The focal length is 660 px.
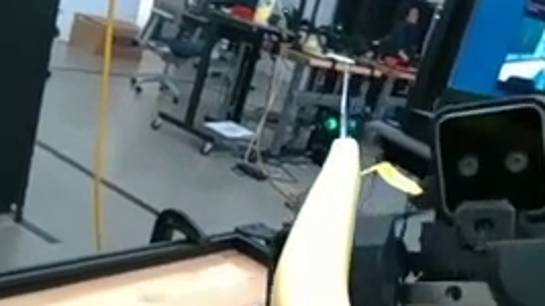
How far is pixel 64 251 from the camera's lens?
2867 mm

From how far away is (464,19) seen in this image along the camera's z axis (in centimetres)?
127.4

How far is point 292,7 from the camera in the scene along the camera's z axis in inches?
224.55

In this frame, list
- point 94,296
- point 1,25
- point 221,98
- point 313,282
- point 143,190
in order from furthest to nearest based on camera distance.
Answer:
point 221,98, point 143,190, point 1,25, point 94,296, point 313,282

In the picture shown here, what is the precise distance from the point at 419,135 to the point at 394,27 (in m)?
4.680

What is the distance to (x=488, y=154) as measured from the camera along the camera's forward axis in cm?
27.3

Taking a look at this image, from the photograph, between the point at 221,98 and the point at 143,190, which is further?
the point at 221,98

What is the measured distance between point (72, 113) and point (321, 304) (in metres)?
5.047

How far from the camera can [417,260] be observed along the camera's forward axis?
268mm

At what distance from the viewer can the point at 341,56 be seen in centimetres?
587.1

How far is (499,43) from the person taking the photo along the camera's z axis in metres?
1.312

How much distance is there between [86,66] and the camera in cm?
572.6

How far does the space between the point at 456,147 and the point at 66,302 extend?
18.85 inches

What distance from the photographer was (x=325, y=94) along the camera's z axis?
19.751 ft

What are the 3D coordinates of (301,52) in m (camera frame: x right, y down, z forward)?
(0.234, -0.837, 5.699)

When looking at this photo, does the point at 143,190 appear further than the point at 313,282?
Yes

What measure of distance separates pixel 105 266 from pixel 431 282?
534mm

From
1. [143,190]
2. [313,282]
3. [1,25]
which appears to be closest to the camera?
[313,282]

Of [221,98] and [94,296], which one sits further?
[221,98]

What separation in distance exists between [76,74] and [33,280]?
5.256 meters

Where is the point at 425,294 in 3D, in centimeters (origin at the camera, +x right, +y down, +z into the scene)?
(5.8, 5.5, 25.1)

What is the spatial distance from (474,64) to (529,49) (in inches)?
5.06

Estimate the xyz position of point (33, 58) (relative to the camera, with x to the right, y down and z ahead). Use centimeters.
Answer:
(-102.0, -40.1, 282.9)
